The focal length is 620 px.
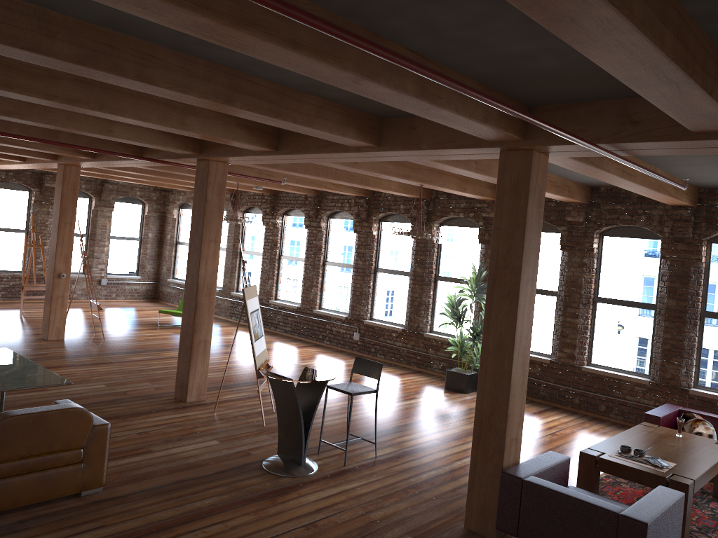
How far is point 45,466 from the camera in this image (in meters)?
4.70

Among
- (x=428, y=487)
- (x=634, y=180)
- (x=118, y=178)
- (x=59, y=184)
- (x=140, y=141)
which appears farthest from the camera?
(x=118, y=178)

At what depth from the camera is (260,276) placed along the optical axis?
14.6 metres

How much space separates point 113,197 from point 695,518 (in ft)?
48.7

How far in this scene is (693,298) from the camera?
8.38 m

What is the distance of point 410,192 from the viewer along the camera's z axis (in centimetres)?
1087

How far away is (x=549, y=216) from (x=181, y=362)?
590cm

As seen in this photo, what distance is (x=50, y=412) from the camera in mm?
4704

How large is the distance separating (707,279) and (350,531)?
6.25 metres

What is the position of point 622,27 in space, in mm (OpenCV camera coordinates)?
(982, -792, 2311)

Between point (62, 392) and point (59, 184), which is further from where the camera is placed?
point (59, 184)

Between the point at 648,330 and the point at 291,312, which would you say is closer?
the point at 648,330

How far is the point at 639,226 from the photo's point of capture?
884 centimetres

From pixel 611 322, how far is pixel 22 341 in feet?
31.4

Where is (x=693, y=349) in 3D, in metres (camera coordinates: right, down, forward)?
(4.50, 1.48, 8.36)

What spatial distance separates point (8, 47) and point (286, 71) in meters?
1.72

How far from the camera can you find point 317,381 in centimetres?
571

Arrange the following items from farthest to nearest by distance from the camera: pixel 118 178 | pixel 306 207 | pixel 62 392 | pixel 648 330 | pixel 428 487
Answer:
pixel 118 178 > pixel 306 207 > pixel 648 330 > pixel 62 392 > pixel 428 487

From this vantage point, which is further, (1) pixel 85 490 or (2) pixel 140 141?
(2) pixel 140 141

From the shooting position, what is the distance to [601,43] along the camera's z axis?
2.49 meters

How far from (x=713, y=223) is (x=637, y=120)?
4.91 m

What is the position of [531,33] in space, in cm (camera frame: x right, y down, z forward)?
(89, -107, 321)

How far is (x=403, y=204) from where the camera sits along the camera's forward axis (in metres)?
11.7
